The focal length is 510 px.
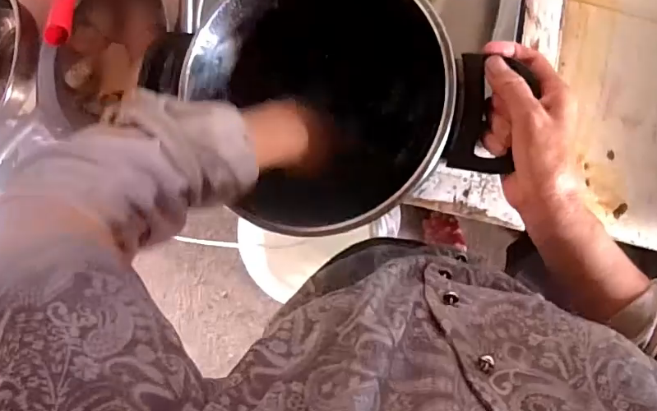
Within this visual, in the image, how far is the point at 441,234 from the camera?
130.8 centimetres

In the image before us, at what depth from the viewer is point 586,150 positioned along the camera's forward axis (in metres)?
0.584

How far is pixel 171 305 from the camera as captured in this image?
5.154 ft

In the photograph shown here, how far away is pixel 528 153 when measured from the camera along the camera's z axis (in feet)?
1.096

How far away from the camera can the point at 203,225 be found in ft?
4.986

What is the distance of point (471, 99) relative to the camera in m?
0.378

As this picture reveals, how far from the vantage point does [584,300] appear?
34.4 centimetres

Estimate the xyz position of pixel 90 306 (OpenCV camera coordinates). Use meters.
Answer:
(-0.106, 0.043, 0.205)

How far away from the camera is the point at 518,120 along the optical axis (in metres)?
0.340

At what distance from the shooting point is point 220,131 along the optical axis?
13.71 inches
